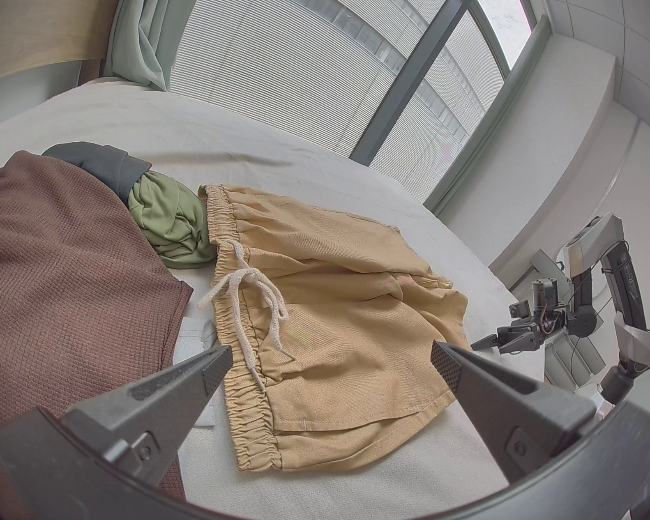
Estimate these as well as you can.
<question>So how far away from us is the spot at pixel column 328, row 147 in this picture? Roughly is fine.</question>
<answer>130 centimetres</answer>
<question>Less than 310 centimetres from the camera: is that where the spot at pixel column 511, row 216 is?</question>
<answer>Yep</answer>
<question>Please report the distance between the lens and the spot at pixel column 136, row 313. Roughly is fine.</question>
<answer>12 centimetres</answer>
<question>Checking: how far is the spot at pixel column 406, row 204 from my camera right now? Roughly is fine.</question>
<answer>103 centimetres</answer>
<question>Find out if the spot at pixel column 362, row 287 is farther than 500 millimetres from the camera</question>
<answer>Nope</answer>
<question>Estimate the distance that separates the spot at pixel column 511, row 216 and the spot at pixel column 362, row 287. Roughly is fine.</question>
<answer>200 centimetres</answer>
